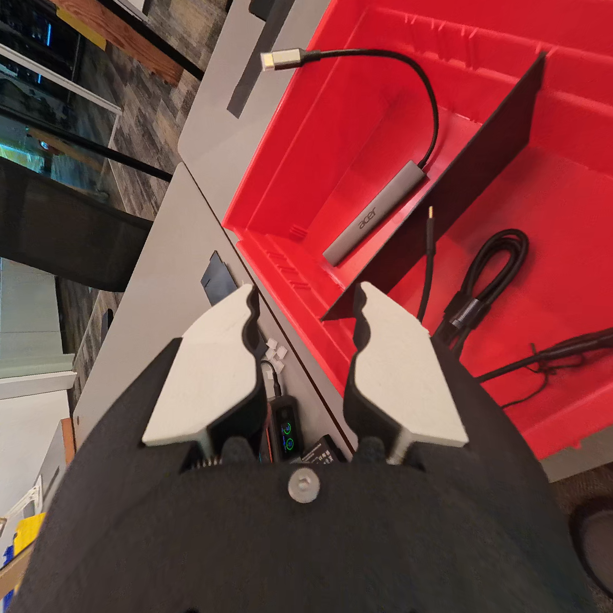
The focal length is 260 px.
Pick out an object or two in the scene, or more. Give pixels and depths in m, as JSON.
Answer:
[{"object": "red bin", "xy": [298, 172], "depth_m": 0.260}, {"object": "black divider", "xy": [464, 205], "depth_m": 0.206}]

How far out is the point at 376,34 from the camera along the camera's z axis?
0.677 ft

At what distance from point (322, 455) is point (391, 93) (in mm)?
386

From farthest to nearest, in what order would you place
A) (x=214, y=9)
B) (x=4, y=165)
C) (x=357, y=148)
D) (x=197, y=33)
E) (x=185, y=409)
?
(x=197, y=33), (x=214, y=9), (x=4, y=165), (x=357, y=148), (x=185, y=409)

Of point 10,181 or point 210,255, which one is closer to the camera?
point 210,255

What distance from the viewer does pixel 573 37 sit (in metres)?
0.12

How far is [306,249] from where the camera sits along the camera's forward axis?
1.045ft

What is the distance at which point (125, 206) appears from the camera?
2.79 m

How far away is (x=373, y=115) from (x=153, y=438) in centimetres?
31.3

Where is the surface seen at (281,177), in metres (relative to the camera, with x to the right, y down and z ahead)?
(-0.025, -0.128, 0.255)

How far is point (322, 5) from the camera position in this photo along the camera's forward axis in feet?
1.06

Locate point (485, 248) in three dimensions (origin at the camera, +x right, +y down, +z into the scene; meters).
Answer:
(0.133, -0.043, 0.191)

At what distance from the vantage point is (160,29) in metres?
2.41

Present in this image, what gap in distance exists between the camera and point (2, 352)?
11.877 ft

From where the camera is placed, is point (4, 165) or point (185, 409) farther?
point (4, 165)

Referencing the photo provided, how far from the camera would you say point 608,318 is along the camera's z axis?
0.535ft

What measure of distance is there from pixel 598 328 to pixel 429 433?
0.19 m

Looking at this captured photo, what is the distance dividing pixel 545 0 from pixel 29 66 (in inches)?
166.62
